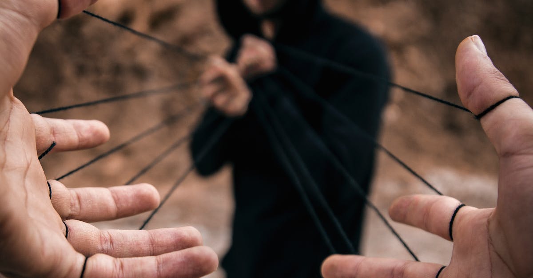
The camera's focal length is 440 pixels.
distance camera the black thread wrapped around finger near (495, 106)
I need it in cm.

20.5

Which is further into the scene, pixel (464, 75) or pixel (42, 131)?

pixel (42, 131)

Give the depth of pixel (76, 229) relative to the camera. I need it in cm.

22.5

